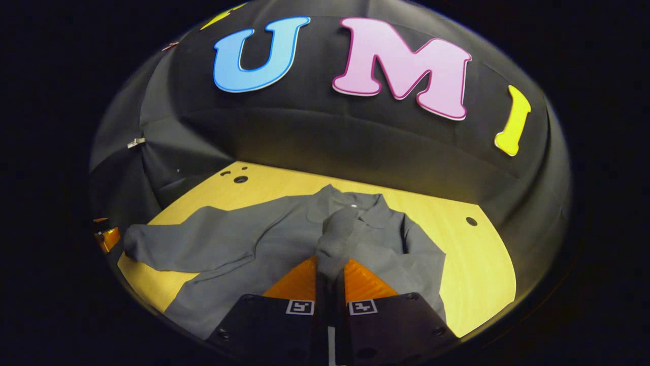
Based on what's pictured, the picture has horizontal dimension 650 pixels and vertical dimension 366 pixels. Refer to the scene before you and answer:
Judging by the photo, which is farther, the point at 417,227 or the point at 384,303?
the point at 417,227

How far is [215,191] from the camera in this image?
468 millimetres

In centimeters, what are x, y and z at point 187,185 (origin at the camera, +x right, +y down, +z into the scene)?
(-61.9, -0.9, 53.6)

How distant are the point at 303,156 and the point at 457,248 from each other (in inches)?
23.27

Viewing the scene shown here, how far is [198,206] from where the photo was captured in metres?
0.386

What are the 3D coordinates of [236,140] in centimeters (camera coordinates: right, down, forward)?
(-34.3, -20.6, 54.3)

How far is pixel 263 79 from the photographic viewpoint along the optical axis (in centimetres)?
34.0

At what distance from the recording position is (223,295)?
6.91 inches

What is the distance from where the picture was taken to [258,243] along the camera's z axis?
0.299 m

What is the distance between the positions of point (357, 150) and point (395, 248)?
0.344 meters

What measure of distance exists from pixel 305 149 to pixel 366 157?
0.207m

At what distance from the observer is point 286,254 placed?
0.930 feet

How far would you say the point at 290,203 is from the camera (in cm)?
42.5

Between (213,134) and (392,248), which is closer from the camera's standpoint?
(392,248)

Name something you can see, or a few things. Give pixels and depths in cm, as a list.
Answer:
- grey shirt (244, 243): 28.5 cm

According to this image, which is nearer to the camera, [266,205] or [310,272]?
[310,272]

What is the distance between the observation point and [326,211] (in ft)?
1.357

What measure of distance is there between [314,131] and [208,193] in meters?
0.424
